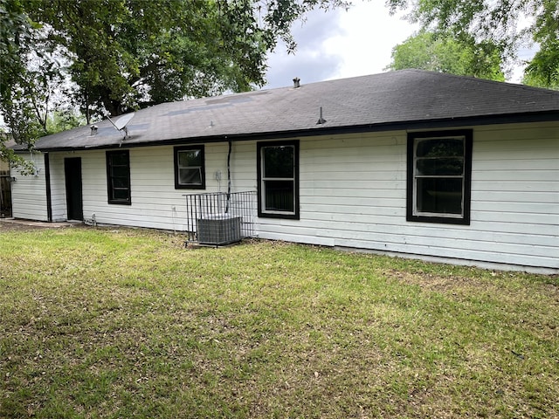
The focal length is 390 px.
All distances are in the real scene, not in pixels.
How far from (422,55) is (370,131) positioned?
1641 inches

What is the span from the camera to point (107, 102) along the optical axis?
22.1 m

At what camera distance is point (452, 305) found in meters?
4.46

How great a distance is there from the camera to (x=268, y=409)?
2.67m

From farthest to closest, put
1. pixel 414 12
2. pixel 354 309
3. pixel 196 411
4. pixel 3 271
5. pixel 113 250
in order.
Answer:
1. pixel 414 12
2. pixel 113 250
3. pixel 3 271
4. pixel 354 309
5. pixel 196 411

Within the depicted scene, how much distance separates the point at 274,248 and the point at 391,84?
446cm

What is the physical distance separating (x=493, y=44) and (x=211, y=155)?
296 inches

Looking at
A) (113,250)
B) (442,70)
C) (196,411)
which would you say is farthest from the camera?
(442,70)

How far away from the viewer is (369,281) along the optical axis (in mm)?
5402

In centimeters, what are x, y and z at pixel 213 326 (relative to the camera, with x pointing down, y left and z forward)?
(120, 68, 395)

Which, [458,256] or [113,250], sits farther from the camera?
[113,250]

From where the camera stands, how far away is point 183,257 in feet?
23.1

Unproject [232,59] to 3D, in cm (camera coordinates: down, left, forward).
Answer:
(-199, 62, 511)

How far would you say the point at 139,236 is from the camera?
30.5 feet

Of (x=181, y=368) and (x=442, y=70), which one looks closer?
(x=181, y=368)

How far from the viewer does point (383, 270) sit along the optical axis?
19.7ft

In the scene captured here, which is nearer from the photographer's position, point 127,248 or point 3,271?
point 3,271

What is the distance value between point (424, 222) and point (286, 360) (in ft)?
13.9

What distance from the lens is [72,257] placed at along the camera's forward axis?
7016 millimetres

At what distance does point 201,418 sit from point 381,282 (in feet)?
11.2

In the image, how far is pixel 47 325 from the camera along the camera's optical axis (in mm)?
4008

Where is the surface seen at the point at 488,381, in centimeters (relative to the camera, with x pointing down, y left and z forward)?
(131, -159, 293)

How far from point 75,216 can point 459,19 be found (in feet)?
40.6
